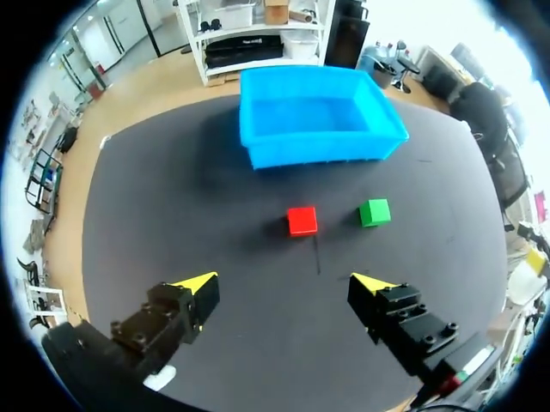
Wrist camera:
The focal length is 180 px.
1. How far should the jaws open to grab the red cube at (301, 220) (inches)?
Approximately 1.3 in.
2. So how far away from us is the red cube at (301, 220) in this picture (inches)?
I'd estimate 7.9 in.
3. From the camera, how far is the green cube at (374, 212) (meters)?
The depth is 0.204 m.
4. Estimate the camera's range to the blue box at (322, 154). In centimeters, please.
About 23.0 cm from the camera.
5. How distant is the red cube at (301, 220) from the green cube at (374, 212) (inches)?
About 3.7 in apart.
